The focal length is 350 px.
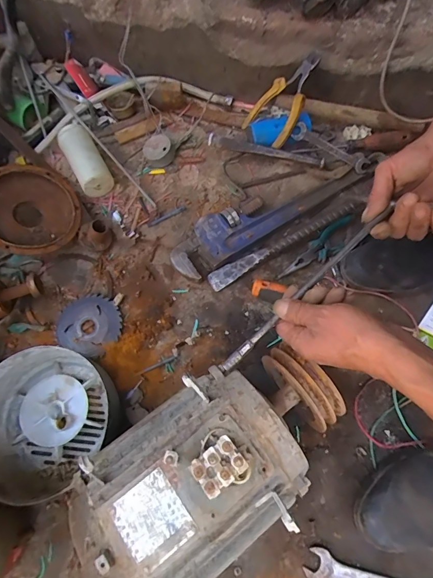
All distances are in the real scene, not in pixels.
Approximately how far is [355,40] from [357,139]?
15.2cm

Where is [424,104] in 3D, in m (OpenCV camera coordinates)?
(0.363, -0.323, 0.618)

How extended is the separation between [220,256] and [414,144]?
291 mm

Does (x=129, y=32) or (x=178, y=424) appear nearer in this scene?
(x=178, y=424)

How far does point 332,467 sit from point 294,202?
402mm

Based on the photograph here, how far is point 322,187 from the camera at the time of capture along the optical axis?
60.6cm

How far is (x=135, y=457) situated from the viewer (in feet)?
1.13

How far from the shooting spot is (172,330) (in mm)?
545

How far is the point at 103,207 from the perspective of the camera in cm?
62.1

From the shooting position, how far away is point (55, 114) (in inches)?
26.29

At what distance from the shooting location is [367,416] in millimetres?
502

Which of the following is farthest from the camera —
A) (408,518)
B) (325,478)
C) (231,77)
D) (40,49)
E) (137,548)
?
(40,49)

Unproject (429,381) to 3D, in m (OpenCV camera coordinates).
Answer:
(0.169, 0.073, 0.283)

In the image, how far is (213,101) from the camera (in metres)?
0.67

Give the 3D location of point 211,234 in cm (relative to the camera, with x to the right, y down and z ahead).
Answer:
(-0.9, -8.6, 56.6)

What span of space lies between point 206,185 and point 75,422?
1.414ft

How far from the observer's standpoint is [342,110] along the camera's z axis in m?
0.63

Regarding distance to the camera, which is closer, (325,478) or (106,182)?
(325,478)

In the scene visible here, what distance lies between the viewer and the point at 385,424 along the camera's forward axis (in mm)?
495

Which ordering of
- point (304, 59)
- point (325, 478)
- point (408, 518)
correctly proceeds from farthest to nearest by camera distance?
point (304, 59)
point (325, 478)
point (408, 518)

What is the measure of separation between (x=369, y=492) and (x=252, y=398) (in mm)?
230

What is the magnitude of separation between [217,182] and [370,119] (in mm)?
295
